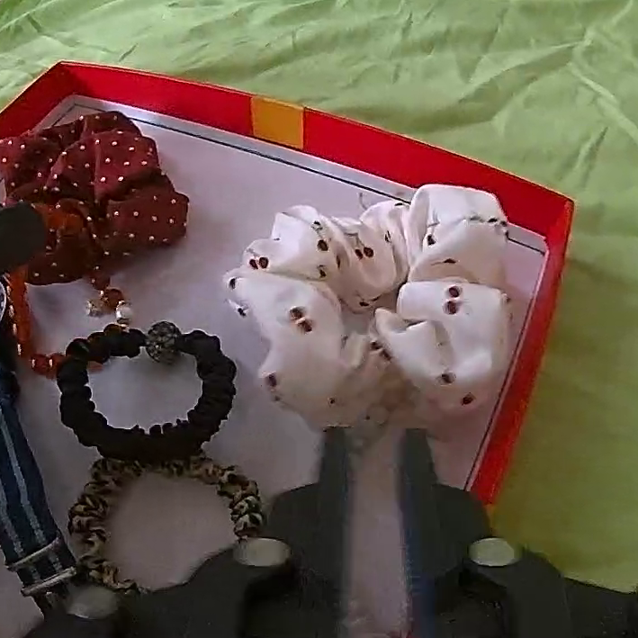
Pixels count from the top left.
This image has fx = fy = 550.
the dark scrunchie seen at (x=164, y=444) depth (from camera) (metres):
0.148
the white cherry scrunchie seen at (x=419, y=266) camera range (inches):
6.2
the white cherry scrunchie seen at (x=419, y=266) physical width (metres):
0.076
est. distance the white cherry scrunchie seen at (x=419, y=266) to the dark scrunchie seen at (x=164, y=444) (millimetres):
90
